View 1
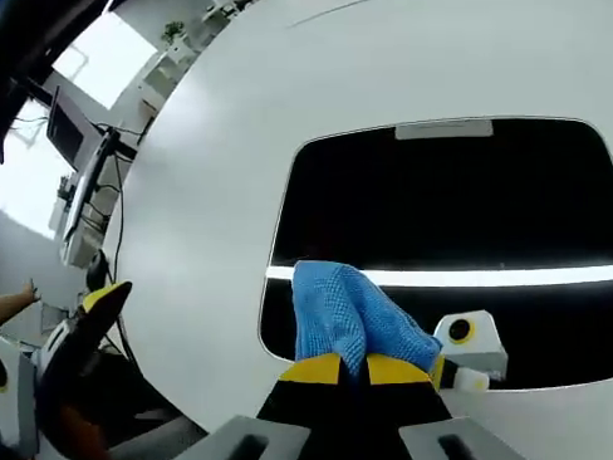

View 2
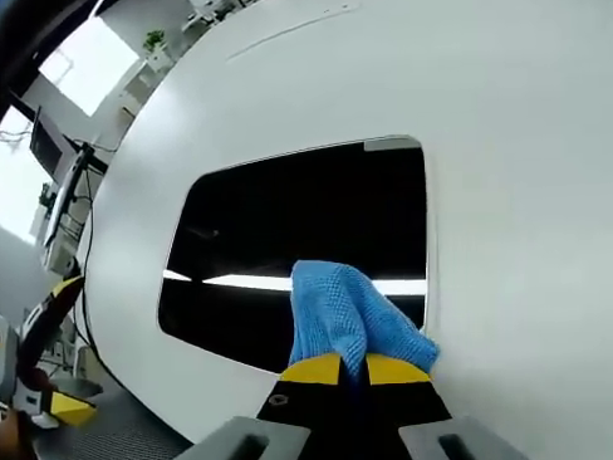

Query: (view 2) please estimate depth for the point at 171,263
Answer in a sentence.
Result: The point at 171,263 has a depth from the camera of 0.228m.
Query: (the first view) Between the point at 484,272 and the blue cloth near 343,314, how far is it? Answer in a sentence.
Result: From the blue cloth near 343,314 to the point at 484,272 it is 0.073m.
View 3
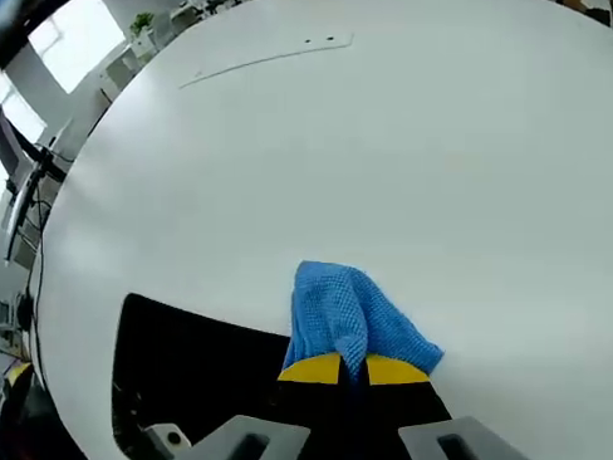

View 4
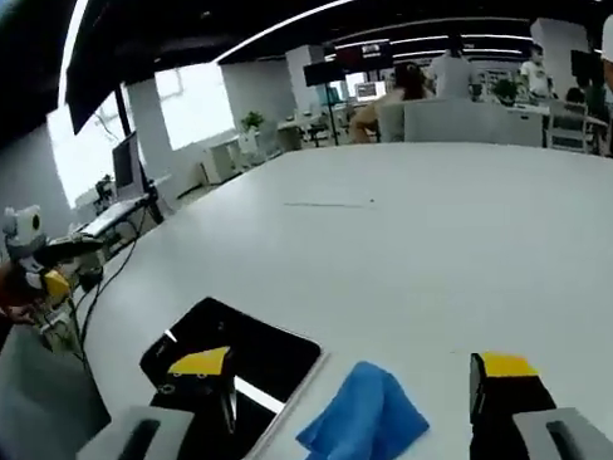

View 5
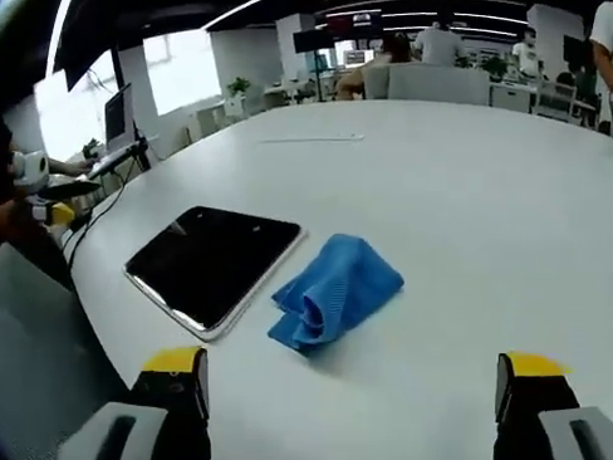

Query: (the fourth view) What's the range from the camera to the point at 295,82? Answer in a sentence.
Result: The point at 295,82 lies at roughly 5.269m from the camera.
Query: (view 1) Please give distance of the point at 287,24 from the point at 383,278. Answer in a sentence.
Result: Going straight from the point at 287,24 to the point at 383,278 covers 0.475m.
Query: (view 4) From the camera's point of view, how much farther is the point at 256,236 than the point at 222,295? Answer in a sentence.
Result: The depth gap between the point at 222,295 and the farther point at 256,236 is 0.151m.
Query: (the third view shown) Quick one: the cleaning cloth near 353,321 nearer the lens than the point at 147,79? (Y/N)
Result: Y
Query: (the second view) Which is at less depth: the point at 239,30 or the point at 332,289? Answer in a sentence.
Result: In the depth comparison of the point at 239,30 and the point at 332,289, the closer one is the point at 332,289.
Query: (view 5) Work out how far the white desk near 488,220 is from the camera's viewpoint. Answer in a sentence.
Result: In camera coordinates, the white desk near 488,220 has a depth of 0.245m.
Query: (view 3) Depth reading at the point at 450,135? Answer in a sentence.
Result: The point at 450,135 lies at roughly 0.170m from the camera.
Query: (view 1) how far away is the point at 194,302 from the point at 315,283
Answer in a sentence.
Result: The real-world distance between the point at 315,283 and the point at 194,302 is approximately 0.149m.
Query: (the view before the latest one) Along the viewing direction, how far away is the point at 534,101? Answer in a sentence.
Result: Measured from the camera, the point at 534,101 is 2.048m away.
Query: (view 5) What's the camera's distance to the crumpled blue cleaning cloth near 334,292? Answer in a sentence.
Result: Relative to the camera, the crumpled blue cleaning cloth near 334,292 sits at a depth of 0.165m.
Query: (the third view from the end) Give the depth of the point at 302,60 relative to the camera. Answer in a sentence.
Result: The range from the camera to the point at 302,60 is 0.274m.
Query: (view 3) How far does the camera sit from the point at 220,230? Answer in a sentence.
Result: Seen from the camera, the point at 220,230 lies at a depth of 0.191m.
